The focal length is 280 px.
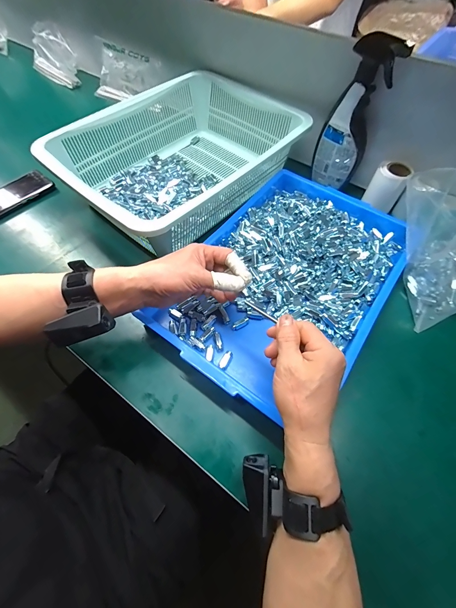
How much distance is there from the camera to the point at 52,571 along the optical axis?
272 mm

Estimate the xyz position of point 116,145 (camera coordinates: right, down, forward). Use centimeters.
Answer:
(-22.8, -32.4, 56.9)

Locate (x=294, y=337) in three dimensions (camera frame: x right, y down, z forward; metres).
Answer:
(0.070, 0.035, 0.294)

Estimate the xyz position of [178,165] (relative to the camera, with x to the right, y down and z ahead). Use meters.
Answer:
(-0.110, -0.308, 0.620)

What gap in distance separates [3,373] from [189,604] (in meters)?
1.10

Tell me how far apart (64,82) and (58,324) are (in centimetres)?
92.2

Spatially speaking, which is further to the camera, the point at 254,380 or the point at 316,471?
the point at 254,380

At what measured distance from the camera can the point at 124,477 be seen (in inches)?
18.01

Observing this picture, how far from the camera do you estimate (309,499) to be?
0.25m

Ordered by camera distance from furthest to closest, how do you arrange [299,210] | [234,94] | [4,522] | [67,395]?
[234,94]
[67,395]
[299,210]
[4,522]

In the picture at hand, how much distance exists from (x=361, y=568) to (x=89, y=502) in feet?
1.25

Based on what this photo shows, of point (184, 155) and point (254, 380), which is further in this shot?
point (184, 155)

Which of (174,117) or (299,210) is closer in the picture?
(299,210)

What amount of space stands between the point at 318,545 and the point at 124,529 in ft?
0.99

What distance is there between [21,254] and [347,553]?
61.8 centimetres

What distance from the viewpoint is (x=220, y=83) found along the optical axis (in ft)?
2.02

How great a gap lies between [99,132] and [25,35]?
33.55 inches

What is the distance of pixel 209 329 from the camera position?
414 millimetres

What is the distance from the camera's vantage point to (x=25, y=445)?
48.2 centimetres

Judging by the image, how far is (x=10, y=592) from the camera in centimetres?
22.8

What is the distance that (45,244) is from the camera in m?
0.51

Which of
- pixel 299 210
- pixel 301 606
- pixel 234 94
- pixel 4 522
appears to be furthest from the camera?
pixel 234 94

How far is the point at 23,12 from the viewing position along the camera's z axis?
2.984 feet
